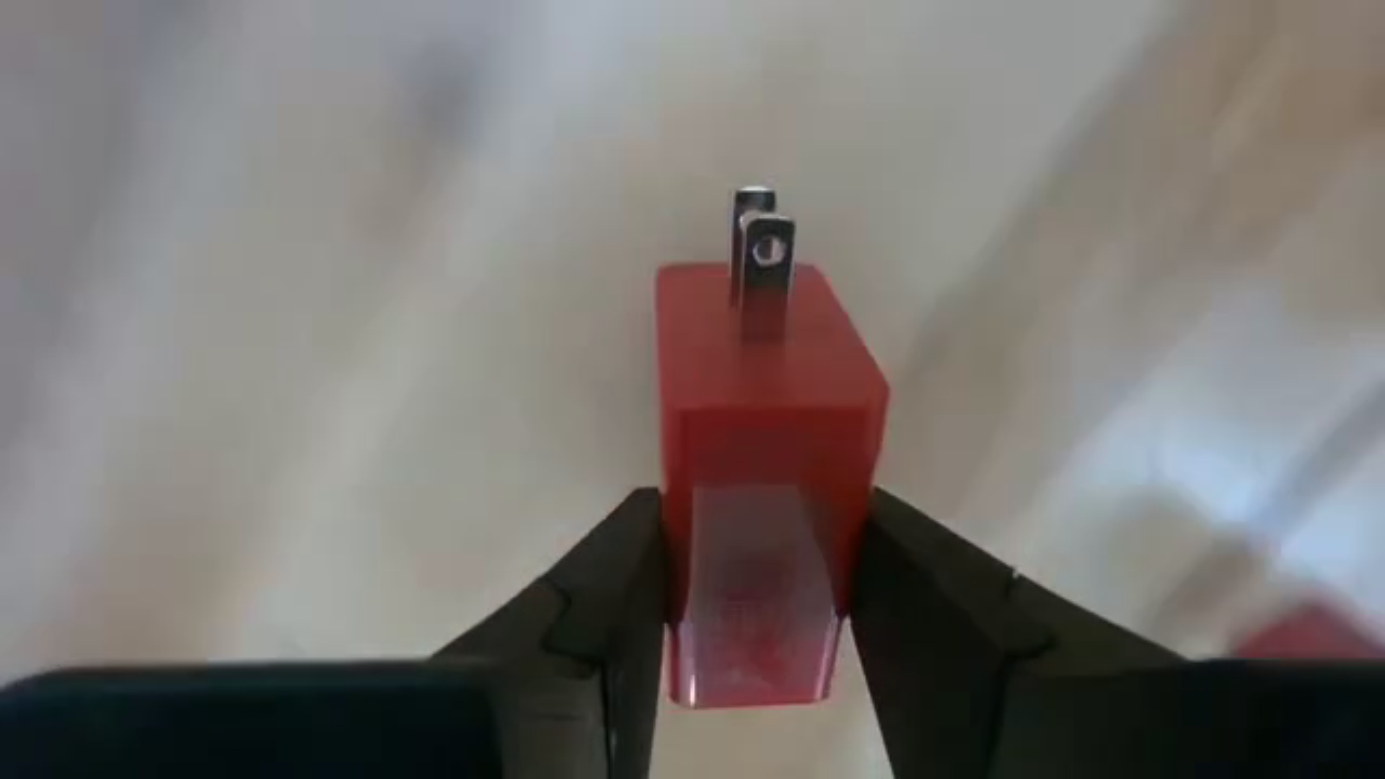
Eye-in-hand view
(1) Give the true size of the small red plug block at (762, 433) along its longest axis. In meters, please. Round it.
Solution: Around 0.08 m long.
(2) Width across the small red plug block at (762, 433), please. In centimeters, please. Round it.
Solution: 3 cm wide.
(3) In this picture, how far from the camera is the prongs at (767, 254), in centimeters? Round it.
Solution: Estimated at 9 cm.
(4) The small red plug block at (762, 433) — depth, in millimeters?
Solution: The small red plug block at (762, 433) sits about 84 mm away.
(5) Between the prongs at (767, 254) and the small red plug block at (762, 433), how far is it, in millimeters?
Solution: About 25 mm.
